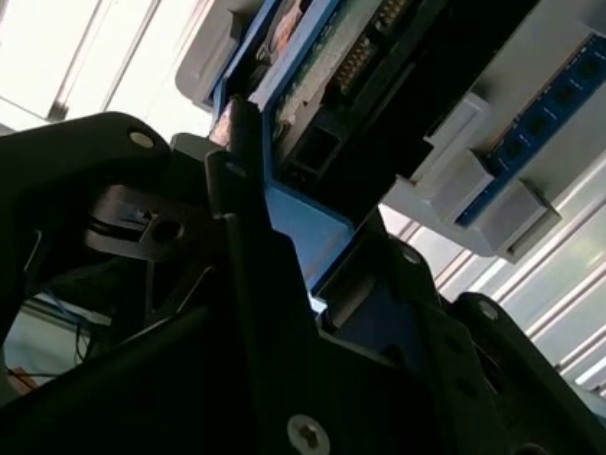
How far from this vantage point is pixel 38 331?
1240mm

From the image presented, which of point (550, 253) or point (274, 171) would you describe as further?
point (550, 253)

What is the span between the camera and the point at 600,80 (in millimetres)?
257

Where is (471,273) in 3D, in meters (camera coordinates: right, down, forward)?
(0.100, 0.027, 0.354)

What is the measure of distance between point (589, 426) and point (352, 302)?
0.160 feet

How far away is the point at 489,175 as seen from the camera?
28.2 centimetres

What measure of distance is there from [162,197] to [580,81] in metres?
0.227

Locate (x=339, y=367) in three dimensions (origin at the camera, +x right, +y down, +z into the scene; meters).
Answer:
(0.005, 0.021, 0.086)

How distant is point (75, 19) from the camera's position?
25.3cm

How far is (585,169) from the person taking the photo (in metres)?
0.312

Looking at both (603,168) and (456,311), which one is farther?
(603,168)

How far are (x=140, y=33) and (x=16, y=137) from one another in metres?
0.189

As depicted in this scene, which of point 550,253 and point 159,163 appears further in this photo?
point 550,253

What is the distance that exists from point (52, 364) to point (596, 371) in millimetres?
1223

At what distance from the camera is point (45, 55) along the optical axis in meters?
0.262

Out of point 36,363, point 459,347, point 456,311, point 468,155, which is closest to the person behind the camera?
point 459,347

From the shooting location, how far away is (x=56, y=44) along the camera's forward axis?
0.259 m

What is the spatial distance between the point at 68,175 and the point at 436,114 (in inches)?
2.93

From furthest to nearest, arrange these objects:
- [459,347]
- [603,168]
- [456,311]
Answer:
1. [603,168]
2. [456,311]
3. [459,347]

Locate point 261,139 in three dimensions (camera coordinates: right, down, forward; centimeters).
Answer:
(-1.0, -2.1, 13.3)

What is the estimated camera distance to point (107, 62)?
0.873 ft

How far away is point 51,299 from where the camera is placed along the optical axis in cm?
116.0

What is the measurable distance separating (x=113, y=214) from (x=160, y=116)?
0.641 feet
